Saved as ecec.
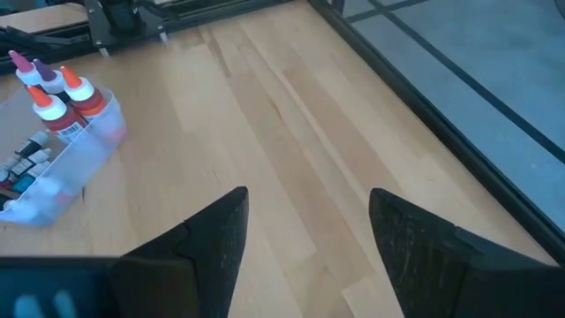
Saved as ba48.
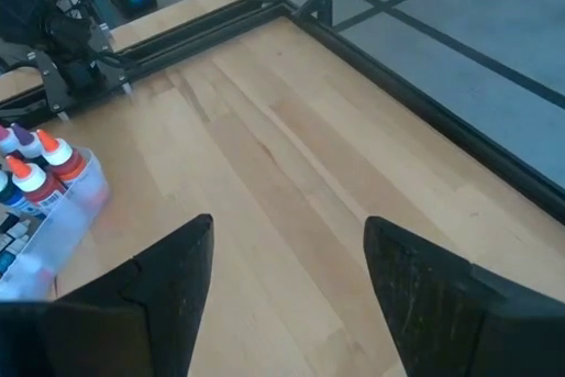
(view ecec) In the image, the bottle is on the left.
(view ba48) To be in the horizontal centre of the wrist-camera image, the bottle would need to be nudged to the right.
